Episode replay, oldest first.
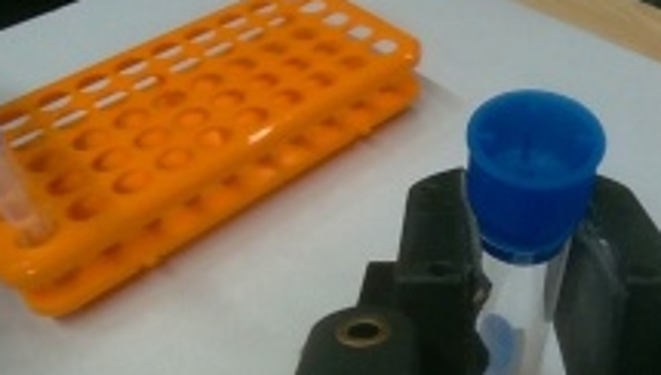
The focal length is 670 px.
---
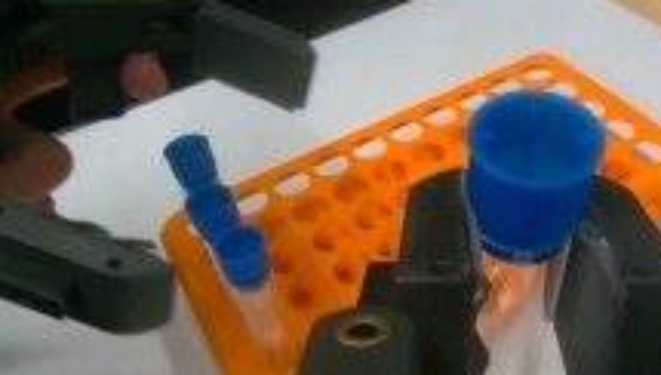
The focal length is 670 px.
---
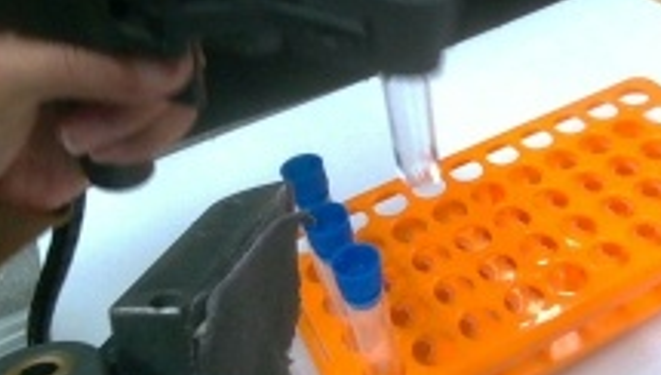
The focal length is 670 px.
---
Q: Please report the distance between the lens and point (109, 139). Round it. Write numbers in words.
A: twenty-two centimetres
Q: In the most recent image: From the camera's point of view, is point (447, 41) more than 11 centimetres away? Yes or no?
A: yes
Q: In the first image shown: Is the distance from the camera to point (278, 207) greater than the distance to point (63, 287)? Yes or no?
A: yes
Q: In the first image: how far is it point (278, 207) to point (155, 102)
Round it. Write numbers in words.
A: nine centimetres
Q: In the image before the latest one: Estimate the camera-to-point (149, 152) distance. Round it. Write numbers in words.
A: forty-seven centimetres
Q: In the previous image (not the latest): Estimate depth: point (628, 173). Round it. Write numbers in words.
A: thirty-one centimetres
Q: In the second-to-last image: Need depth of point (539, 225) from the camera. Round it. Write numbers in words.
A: seven centimetres
